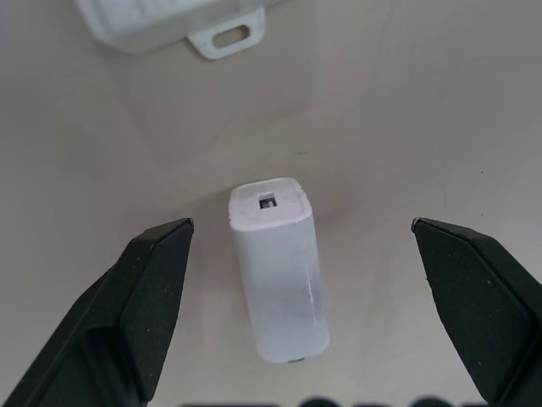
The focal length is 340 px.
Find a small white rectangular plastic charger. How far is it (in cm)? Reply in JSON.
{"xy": [278, 267], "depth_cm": 9.1}
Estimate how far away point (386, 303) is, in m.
0.138
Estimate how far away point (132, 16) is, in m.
0.077
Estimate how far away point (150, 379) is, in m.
0.069
